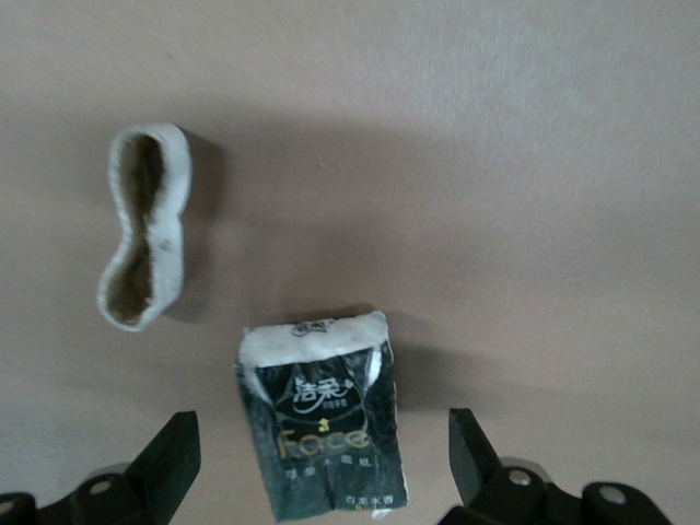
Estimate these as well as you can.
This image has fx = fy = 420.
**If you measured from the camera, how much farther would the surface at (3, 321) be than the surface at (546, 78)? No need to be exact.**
35 mm

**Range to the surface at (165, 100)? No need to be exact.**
141 mm

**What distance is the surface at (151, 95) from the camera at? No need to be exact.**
141 mm

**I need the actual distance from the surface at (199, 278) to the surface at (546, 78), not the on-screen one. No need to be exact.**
139 mm

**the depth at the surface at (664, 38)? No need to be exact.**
130 mm

